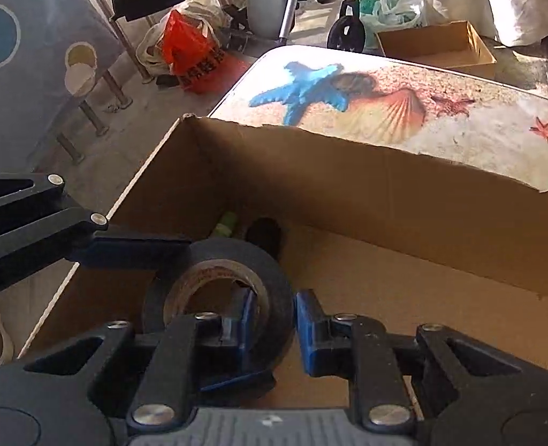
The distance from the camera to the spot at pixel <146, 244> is 17.5 cm.
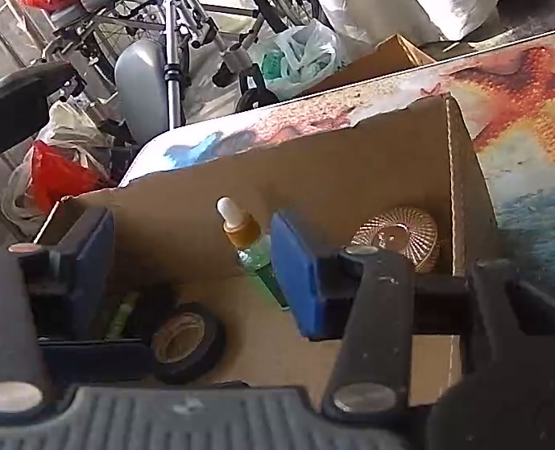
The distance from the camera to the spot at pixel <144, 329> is 49.2 cm.
